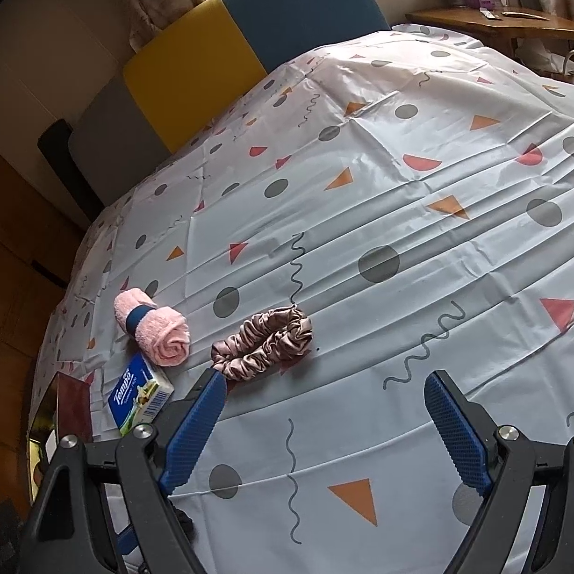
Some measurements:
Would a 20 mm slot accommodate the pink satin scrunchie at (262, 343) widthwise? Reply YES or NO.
NO.

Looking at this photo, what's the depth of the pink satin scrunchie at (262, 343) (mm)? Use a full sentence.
The range from the camera to the pink satin scrunchie at (262, 343) is 208 mm.

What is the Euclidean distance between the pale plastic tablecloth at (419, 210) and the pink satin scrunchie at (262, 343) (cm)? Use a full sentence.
Measured point to point, the pale plastic tablecloth at (419, 210) and the pink satin scrunchie at (262, 343) are 16.0 cm apart.

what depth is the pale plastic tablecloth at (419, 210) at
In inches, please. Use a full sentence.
From the lens, the pale plastic tablecloth at (419, 210) is about 8.4 in away.

